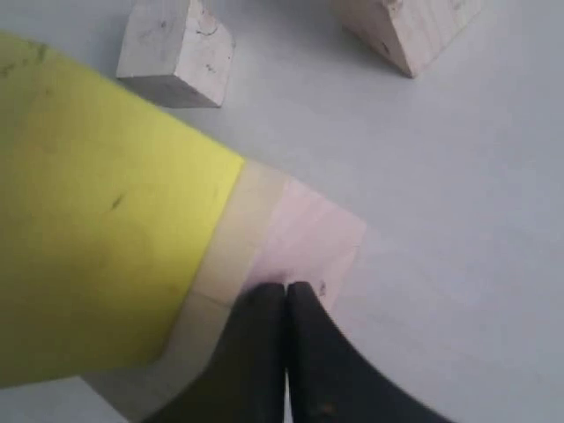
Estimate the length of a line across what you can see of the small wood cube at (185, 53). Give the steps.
Physical span ≈ 5.4 cm
Endpoints: (124, 41), (230, 62)
Span in pixels = sqrt((230 - 124)^2 + (62 - 41)^2) = 108 px
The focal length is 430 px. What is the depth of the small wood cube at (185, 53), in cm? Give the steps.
Depth = focal length * physical span / span in pixels = 430 * 5.4 / 108 = 21.5 cm
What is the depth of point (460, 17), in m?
0.18
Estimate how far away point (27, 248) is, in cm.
7.6
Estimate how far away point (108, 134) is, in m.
0.08
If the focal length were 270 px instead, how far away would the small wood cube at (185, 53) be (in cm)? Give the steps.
Depth = focal length * physical span / span in pixels = 270 * 5.4 / 108 = 13.5 cm
